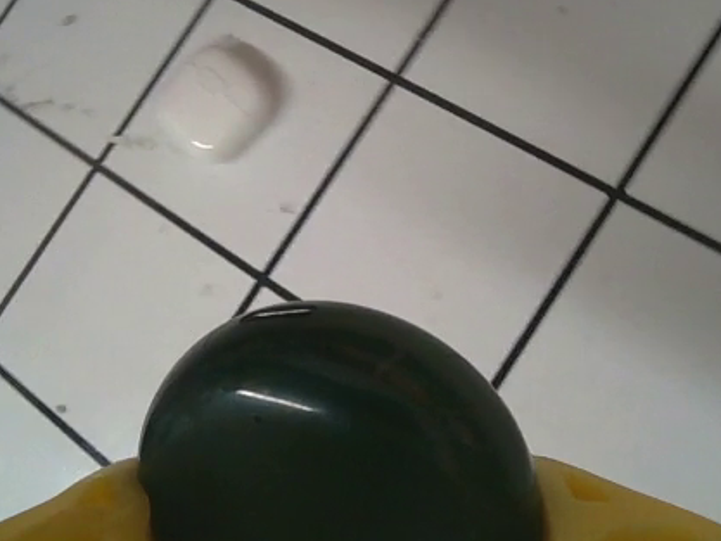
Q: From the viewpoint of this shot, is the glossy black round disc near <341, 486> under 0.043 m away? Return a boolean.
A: False
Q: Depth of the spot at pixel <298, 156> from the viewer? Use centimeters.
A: It's about 28.7 cm away.
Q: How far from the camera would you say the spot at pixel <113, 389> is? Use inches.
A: Its depth is about 11.2 in.
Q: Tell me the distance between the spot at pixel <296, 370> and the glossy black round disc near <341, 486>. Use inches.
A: Around 0.5 in.
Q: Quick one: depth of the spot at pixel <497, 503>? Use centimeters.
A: It's about 6.8 cm away.
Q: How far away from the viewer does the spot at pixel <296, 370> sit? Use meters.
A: Looks like 0.070 m.
